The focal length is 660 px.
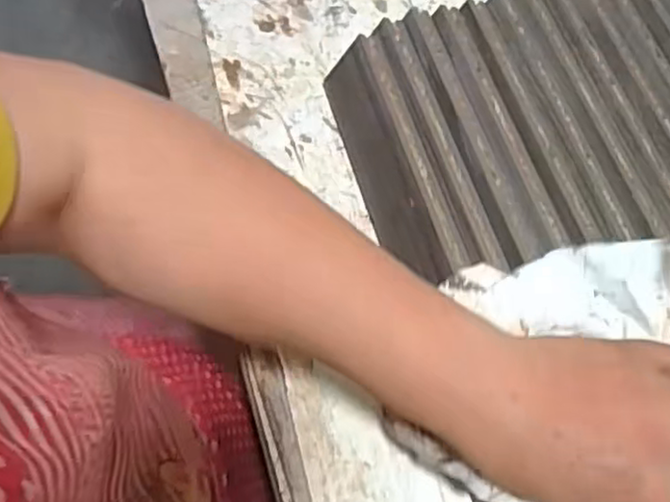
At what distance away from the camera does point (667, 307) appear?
12.66 inches

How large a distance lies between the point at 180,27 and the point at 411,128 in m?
0.212

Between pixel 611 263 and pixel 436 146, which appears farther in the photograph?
pixel 436 146

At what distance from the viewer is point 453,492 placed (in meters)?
0.382

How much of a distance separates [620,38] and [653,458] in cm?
26.2

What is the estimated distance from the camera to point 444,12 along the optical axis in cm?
42.0

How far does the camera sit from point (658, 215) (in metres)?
0.362

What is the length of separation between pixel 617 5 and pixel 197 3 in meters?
0.307

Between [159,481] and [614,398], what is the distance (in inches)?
7.47

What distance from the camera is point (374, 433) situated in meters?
0.394

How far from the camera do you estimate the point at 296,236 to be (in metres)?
0.282

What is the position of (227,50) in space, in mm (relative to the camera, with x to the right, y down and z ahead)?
(-76, -146, 485)

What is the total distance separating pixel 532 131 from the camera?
0.388 meters

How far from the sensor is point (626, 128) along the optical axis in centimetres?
38.0

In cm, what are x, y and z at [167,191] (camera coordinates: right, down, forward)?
(-6.3, -2.4, 27.2)

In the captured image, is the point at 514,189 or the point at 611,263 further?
the point at 514,189

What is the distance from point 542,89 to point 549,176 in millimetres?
59

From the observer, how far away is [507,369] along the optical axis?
0.283m

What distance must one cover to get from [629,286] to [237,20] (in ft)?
1.106

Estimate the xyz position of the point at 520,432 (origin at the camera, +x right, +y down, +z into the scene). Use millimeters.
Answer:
(78, 75, 280)
